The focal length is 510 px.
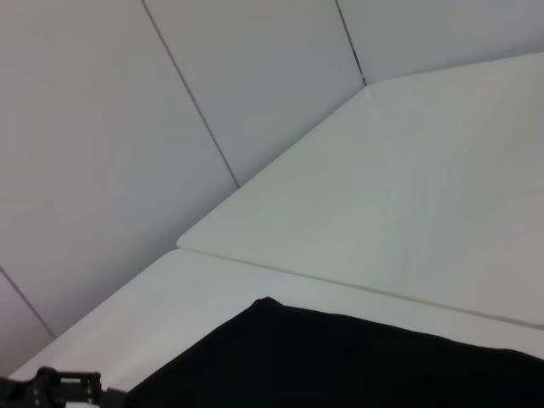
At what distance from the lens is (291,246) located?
0.671 metres

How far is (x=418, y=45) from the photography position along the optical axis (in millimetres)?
1006

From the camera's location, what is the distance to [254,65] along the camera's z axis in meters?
0.973

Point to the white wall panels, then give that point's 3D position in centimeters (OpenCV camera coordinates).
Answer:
(128, 128), at (-24.3, -12.6, 84.9)

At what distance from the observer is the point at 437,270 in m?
0.502

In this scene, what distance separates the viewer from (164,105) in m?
0.879

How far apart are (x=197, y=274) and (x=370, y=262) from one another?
27.1 centimetres

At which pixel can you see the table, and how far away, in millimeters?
(408, 196), 649 millimeters

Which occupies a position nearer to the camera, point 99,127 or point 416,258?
point 416,258

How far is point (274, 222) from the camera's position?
76.0 cm

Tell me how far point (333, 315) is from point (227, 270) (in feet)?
0.741

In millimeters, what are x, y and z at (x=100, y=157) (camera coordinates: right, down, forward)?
(-283, -77, 830)

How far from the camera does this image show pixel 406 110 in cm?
91.3

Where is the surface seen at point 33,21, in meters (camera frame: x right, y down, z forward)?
(-0.349, -0.264, 0.744)

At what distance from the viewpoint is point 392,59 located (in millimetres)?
1065

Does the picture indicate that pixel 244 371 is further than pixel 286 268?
No

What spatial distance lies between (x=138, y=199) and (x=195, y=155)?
0.129 metres

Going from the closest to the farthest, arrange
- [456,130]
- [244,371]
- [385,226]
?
[244,371], [385,226], [456,130]

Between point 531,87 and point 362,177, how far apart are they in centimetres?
28.3

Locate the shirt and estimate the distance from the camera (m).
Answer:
[357, 361], 0.441 m
